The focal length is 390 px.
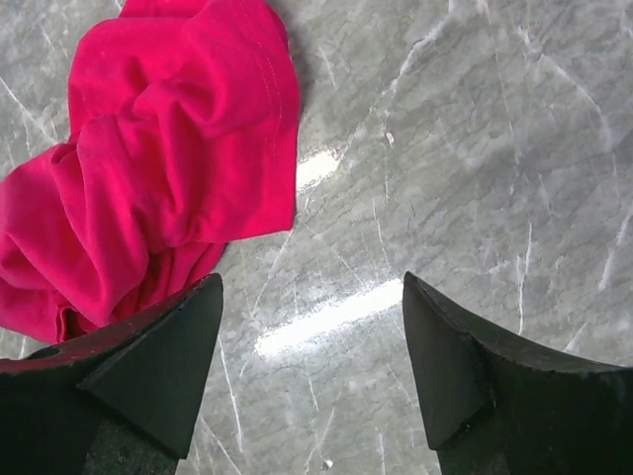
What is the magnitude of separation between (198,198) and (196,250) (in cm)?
4.3

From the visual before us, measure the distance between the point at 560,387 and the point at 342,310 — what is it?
9.42 inches

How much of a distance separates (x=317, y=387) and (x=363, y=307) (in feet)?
0.26

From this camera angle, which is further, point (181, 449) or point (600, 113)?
point (600, 113)

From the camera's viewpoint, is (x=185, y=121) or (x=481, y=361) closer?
(x=481, y=361)

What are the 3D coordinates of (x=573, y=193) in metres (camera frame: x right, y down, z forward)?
(0.145, -0.024, 0.224)

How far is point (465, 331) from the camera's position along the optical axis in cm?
9.0

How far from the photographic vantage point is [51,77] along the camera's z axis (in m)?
0.31

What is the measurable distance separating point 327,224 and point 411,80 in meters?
0.11

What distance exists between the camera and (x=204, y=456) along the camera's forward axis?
0.36 m

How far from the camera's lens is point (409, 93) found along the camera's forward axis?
238 mm

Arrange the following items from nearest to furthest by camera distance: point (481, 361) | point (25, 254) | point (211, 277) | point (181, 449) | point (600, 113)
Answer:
point (481, 361) → point (181, 449) → point (211, 277) → point (600, 113) → point (25, 254)

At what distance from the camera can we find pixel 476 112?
0.23 meters

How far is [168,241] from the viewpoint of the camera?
0.26 meters

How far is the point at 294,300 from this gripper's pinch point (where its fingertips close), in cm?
15.0

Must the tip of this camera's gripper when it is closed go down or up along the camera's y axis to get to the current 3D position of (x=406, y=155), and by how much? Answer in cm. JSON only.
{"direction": "up", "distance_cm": 6.9}

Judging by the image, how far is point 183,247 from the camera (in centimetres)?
28.0

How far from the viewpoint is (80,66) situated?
0.27 metres

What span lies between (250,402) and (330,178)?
203 millimetres

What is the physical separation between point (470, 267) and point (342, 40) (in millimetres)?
166

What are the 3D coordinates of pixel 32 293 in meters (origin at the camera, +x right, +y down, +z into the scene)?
(-0.221, 0.044, 0.291)

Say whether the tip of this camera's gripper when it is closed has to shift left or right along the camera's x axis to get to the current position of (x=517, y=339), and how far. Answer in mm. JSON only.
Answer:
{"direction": "right", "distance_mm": 49}

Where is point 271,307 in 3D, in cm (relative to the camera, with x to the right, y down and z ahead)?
(-4.1, 5.6, 30.2)

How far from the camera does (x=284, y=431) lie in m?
0.33

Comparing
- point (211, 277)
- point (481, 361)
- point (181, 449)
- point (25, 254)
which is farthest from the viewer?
point (25, 254)

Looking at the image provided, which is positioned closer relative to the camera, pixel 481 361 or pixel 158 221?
pixel 481 361

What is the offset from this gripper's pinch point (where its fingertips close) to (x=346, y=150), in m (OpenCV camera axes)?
(0.020, -0.074, 0.108)
